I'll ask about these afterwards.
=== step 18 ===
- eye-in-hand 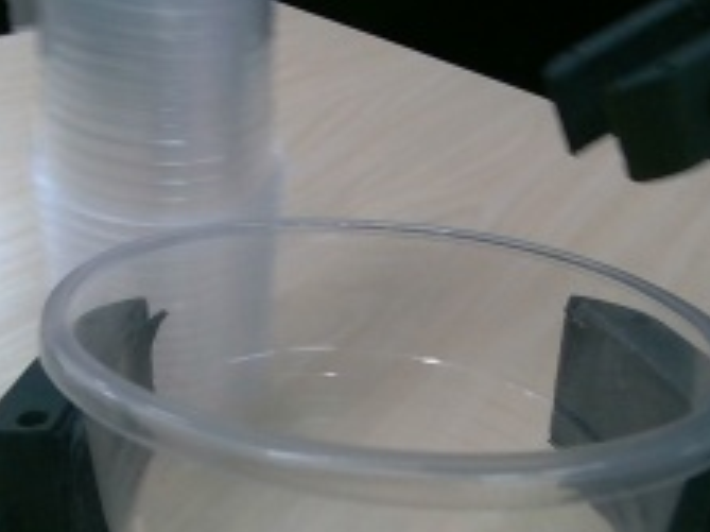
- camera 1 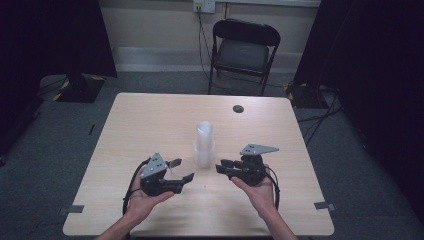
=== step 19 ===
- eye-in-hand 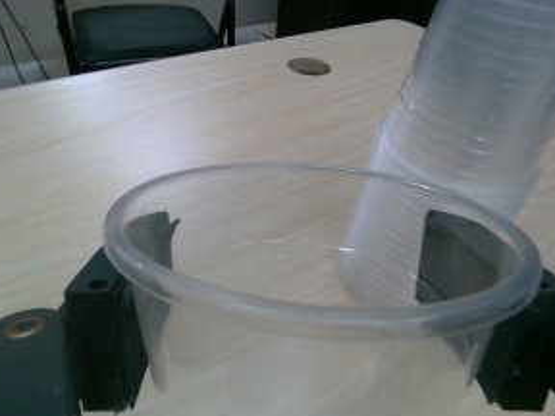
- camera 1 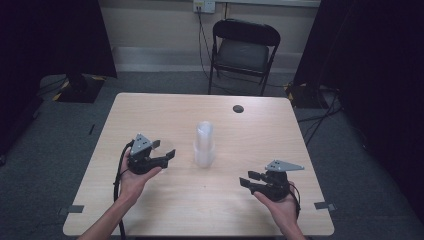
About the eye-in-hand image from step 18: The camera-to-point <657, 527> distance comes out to 2.7 in.
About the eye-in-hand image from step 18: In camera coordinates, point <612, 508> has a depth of 2.5 in.
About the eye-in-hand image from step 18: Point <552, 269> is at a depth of 5.0 in.
